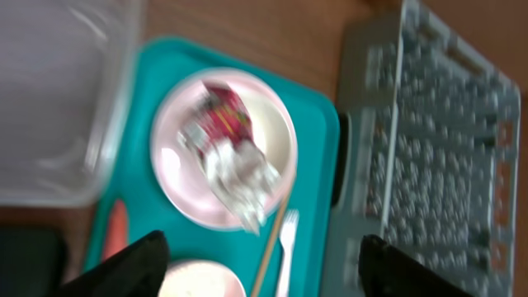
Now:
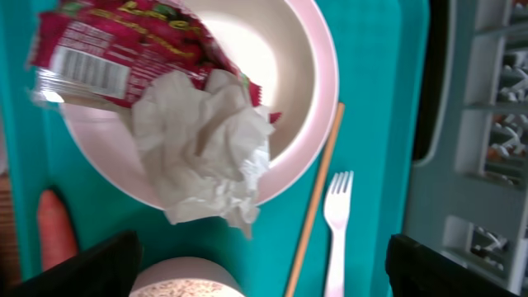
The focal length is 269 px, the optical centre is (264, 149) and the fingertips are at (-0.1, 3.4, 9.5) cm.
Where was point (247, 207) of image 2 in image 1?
[260, 212]
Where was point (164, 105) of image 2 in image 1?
[221, 156]
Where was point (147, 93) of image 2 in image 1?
[211, 148]
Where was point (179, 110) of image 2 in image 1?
[227, 160]
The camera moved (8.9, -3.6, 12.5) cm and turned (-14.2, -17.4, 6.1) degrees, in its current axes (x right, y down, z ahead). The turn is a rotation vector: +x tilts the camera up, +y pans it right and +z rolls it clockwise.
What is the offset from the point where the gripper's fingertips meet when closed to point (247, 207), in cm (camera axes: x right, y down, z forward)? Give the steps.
In image 1: (260, 212)
Lens distortion: small
Without the rotation = (260, 212) rotated by (14.2, 17.4, -6.1) degrees = (347, 141)
Shift in x = 347 − 247 = 100 px
Pixels from centre = 347 − 264 = 83 px
Depth = (focal length × move right − pixels from centre × move ahead) / shift = (269 × 8.9 − 83 × 12.5) / 100 = (2394.1 − 1037.5) / 100 = 1356.6 / 100 = 13.6 cm
Right of the camera = (x − centre x) × depth / focal length = (247 − 264) × 13.6 / 269 = -0.9 cm
Down from the camera = (y − centre y) × depth / focal length = (207 − 149) × 13.6 / 269 = 2.9 cm
Offset = (right, down, depth) − fingertips = (-0.9, 2.9, 13.6) − (-0.1, 3.4, 9.5) = (-0.8, -0.5, 4.1) cm
Would the fingertips close on that exact spot? no
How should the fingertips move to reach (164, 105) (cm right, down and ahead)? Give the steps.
In image 1: (221, 156)
Lens distortion: small
Without the rotation = (221, 156) rotated by (14.2, 17.4, -6.1) degrees = (301, 88)
Shift in x = 301 − 164 = 137 px
Pixels from centre = 301 − 264 = 37 px
Depth = (focal length × move right − pixels from centre × move ahead) / shift = (269 × 8.9 − 37 × 12.5) / 137 = (2394.1 − 462.5) / 137 = 1931.6 / 137 = 14.1 cm
Right of the camera = (x − centre x) × depth / focal length = (164 − 264) × 14.1 / 269 = -5.2 cm
Down from the camera = (y − centre y) × depth / focal length = (105 − 149) × 14.1 / 269 = -2.3 cm
Offset = (right, down, depth) − fingertips = (-5.2, -2.3, 14.1) − (-0.1, 3.4, 9.5) = (-5.1, -5.7, 4.6) cm
Would the fingertips close on that exact spot? no
